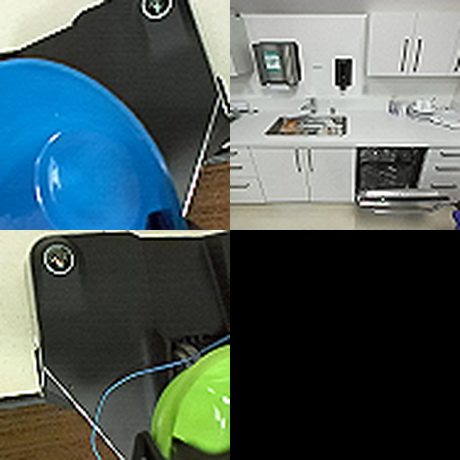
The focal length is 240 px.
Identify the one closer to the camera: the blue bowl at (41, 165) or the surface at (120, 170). The surface at (120, 170)
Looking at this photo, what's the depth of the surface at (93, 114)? 17.0 cm
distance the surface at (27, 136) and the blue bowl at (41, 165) 2.6 cm
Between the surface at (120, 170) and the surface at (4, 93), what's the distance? 9.8 cm
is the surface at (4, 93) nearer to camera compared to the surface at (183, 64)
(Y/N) Y
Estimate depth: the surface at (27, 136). 19.4 cm
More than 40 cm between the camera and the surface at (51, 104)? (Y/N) N
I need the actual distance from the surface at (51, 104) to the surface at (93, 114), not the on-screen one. 3.3 cm
